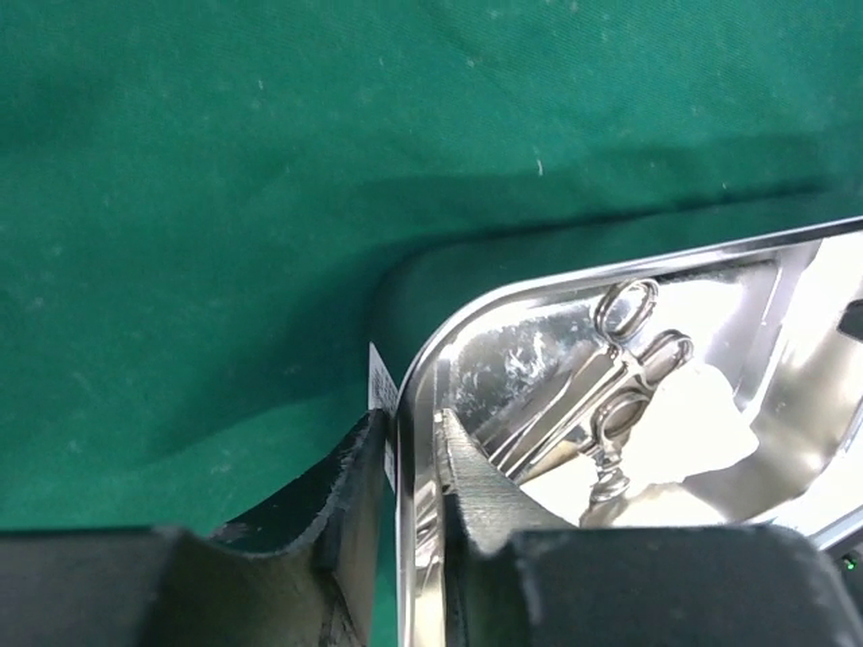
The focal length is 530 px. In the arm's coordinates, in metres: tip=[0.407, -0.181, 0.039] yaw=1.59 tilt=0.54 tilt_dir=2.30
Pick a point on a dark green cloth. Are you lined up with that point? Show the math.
Dark green cloth: pixel (223, 165)
Where the gripper would land: (384, 374)
Offset right in the picture ~ -0.037 m
Offset up in the picture ~ 0.068 m
Picture right, in the arm's axes = (cos(yaw), sin(yaw)) = (cos(1.59), sin(1.59)) = (-0.019, 1.000)
Picture up, in the arm's axes = (-sin(yaw), cos(yaw)) = (-1.000, -0.019)
Move = offset right * picture right + offset up * picture up = -0.037 * (-0.019, 1.000) + 0.068 * (-1.000, -0.019) = (-0.067, -0.038) m
New position = tip + move = (0.407, -0.181) + (-0.067, -0.038) = (0.340, -0.219) m
Length of the move = sqrt((-0.067)**2 + (-0.038)**2) = 0.077 m
Lined up (within 0.02 m)? 0.077 >= 0.02, so no
